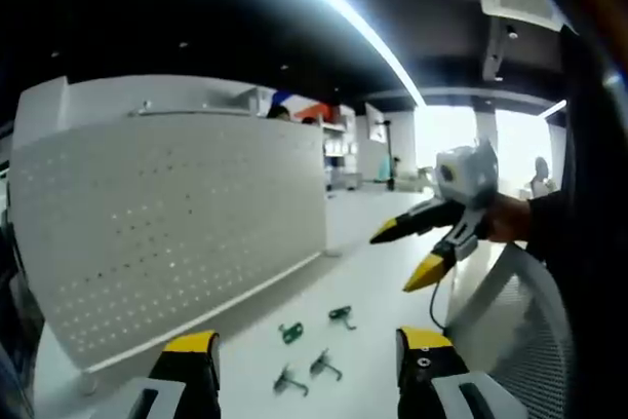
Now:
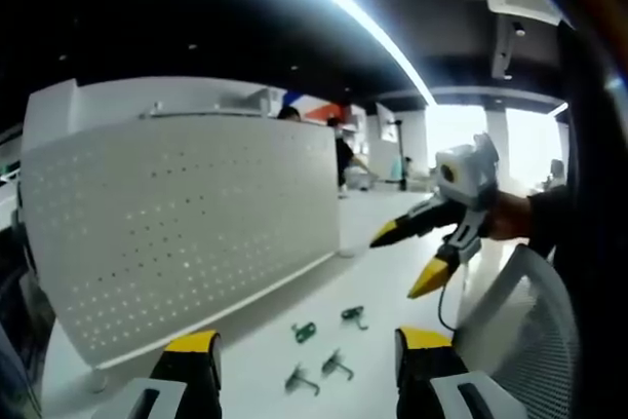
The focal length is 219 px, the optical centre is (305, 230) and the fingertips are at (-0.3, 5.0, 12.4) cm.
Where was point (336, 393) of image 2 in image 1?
[325, 394]
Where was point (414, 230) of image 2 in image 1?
[413, 228]
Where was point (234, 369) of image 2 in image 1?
[222, 370]
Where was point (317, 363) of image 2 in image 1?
[305, 363]
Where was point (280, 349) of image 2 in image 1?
[268, 350]
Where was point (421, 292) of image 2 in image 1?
[415, 287]
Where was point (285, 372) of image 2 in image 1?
[273, 373]
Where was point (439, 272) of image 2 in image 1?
[434, 268]
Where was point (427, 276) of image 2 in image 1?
[421, 272]
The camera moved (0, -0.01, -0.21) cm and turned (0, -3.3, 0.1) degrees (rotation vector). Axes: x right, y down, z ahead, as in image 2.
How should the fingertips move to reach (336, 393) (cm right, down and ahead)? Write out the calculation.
Same point in image 1: (325, 394)
Lens distortion: too large to triangulate
Estimated depth: about 21.4 cm
Right of the camera: about 3.8 cm
Down from the camera: about 20.2 cm
Offset = (right, down, depth) - fingertips = (3.8, 20.2, 21.4) - (-0.3, 5.0, 12.4) = (4.1, 15.2, 9.0) cm
Would the fingertips close on that exact spot? no
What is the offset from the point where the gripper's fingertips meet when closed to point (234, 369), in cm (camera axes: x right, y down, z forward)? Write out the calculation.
Same point in image 1: (222, 370)
Lens distortion: too large to triangulate
Estimated depth: about 25.9 cm
Right of the camera: about -10.2 cm
Down from the camera: about 20.1 cm
Offset = (right, down, depth) - fingertips = (-10.2, 20.1, 25.9) - (-0.3, 5.0, 12.4) = (-9.9, 15.1, 13.5) cm
Would the fingertips close on that exact spot? no
